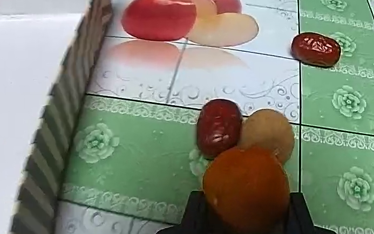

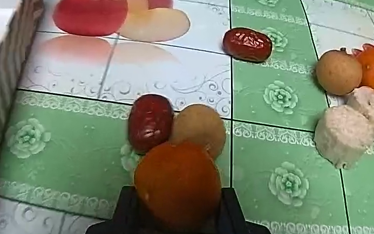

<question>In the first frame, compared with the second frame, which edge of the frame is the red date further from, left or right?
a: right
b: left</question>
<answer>b</answer>
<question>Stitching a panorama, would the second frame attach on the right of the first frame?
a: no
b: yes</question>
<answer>b</answer>
